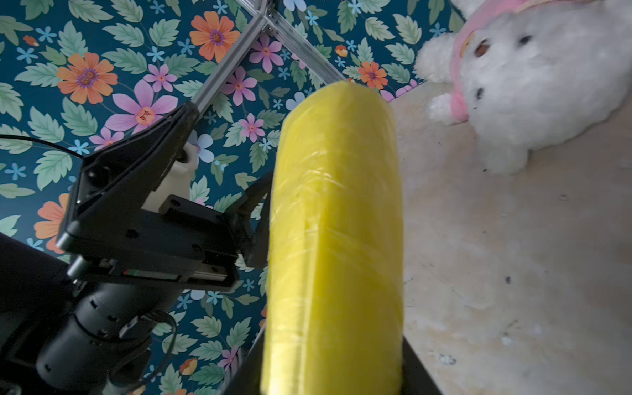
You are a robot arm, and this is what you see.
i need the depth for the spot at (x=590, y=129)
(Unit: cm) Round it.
20 centimeters.

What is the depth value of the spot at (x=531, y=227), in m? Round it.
0.20 meters.

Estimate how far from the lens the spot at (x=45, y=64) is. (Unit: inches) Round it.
19 inches.

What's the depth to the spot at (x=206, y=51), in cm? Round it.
59 centimeters.

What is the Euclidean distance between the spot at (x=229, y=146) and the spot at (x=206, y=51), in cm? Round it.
22 centimeters.

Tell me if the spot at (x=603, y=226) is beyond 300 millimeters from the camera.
No.

